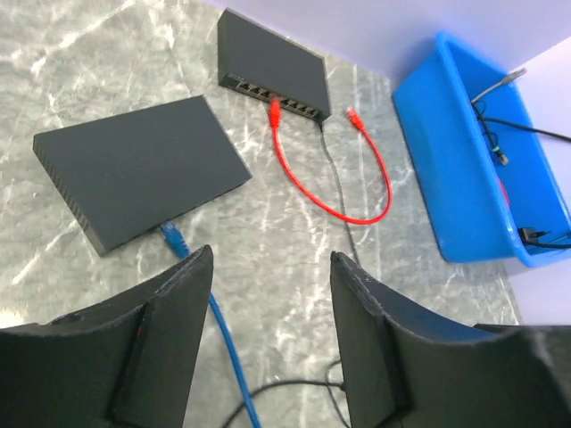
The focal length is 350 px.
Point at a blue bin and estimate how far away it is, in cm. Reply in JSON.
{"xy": [476, 223], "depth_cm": 51.3}
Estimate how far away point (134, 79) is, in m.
0.34
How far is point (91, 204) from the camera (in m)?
0.26
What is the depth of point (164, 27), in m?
0.39
